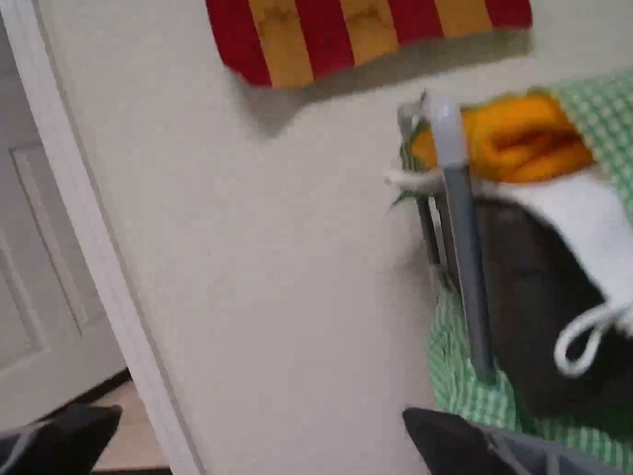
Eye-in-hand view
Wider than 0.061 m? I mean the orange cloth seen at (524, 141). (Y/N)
N
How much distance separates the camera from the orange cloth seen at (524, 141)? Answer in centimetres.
Around 18.8 cm.
